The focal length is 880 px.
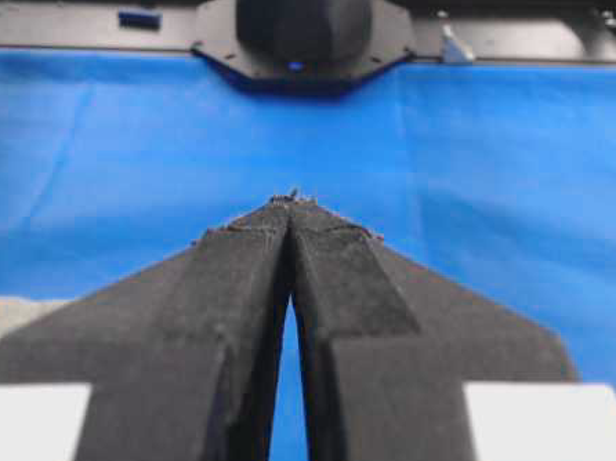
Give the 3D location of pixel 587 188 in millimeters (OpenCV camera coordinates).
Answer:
(199, -30, 630)

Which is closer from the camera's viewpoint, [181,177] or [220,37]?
[181,177]

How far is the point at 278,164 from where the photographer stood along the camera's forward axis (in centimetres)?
64.1

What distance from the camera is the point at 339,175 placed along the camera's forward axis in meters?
0.632

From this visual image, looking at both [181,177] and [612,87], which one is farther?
[612,87]

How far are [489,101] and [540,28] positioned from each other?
15.5 centimetres

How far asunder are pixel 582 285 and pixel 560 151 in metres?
0.579

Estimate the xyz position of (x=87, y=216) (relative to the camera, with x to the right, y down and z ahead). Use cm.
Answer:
(-14.7, -1.0, 58.5)

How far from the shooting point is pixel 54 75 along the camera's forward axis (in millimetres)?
728

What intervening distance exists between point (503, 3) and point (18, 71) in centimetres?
46.3

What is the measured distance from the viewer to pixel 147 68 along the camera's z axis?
73.3cm

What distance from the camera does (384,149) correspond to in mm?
658

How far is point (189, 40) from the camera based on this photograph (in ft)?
2.574

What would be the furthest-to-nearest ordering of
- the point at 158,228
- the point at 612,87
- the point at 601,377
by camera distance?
the point at 612,87 > the point at 158,228 > the point at 601,377

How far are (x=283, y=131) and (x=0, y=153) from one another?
0.212 meters

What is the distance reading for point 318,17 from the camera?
69.0cm

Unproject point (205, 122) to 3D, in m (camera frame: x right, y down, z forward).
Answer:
(-0.080, -0.084, 0.679)

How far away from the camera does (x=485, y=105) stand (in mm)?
710

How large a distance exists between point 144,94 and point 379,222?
240mm

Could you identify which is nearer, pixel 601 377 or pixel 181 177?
pixel 601 377

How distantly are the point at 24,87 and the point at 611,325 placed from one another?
2.214ft

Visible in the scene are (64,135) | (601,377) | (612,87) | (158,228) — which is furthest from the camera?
(612,87)

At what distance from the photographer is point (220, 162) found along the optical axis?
64.2cm
